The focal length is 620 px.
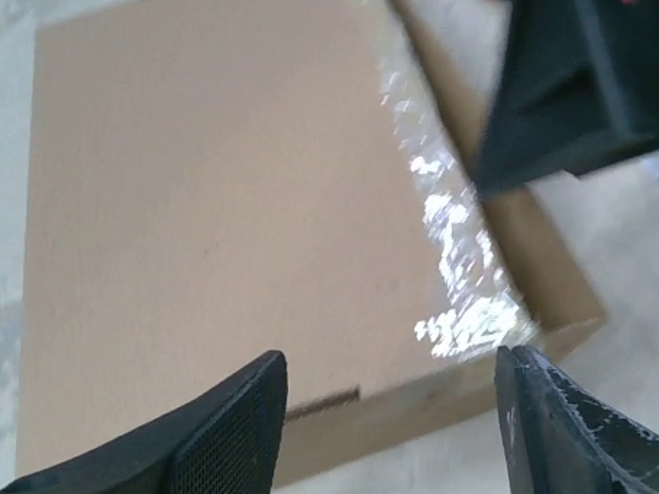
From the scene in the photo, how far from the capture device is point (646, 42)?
0.16 metres

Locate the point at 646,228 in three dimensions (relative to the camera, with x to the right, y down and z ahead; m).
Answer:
(0.153, -0.009, 0.280)

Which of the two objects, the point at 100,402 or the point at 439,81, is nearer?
the point at 100,402

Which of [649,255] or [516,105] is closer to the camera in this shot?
[516,105]

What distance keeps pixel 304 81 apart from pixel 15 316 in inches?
7.52

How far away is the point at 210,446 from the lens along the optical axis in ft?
0.31

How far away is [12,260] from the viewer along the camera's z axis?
365 mm

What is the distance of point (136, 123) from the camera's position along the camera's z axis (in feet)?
1.00

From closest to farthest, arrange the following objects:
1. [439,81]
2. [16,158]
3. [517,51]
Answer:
[517,51]
[439,81]
[16,158]

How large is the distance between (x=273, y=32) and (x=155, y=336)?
6.36 inches

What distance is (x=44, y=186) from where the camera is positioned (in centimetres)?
29.6

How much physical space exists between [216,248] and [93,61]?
14.3 centimetres

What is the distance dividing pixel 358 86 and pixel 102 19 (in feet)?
0.51

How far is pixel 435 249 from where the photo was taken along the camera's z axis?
231 mm

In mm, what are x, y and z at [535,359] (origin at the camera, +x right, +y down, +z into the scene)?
(44, 24, 127)

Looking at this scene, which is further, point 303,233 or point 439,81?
point 439,81

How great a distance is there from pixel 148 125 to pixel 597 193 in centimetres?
21.8

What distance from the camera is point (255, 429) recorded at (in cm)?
12.0

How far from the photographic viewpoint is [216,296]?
9.60 inches

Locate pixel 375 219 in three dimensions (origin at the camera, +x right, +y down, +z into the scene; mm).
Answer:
(19, -11, 244)

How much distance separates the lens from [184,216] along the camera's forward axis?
0.27 m

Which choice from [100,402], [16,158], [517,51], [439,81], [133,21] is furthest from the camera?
[16,158]

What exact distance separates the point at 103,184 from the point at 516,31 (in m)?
0.19
